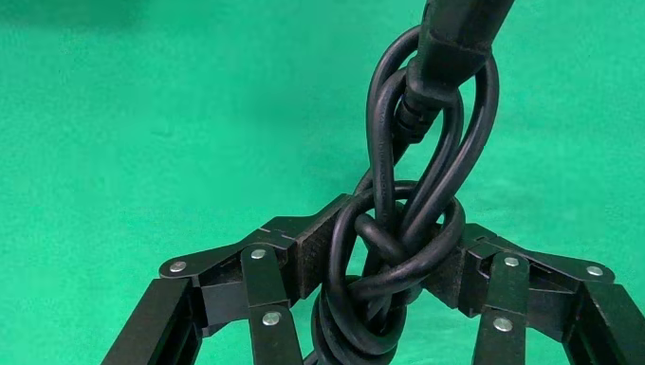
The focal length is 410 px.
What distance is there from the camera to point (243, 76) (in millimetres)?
245

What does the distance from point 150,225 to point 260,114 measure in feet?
0.333

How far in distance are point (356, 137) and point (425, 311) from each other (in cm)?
11.8

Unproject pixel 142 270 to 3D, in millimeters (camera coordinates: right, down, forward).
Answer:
(-116, 57, 270)

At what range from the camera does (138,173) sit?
10.34 inches

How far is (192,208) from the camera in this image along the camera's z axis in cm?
26.3

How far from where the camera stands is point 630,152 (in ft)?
0.760

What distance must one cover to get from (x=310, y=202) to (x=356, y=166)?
0.035 m

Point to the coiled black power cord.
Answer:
(383, 154)

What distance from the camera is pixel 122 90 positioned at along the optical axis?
0.840 ft

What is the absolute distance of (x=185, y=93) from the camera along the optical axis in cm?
25.1

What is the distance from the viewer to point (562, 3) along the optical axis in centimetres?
22.0

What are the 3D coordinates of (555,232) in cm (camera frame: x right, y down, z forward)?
(14.1, 3.0, 24.3)

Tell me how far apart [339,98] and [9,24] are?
0.203 meters

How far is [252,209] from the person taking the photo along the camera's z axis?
0.846 feet
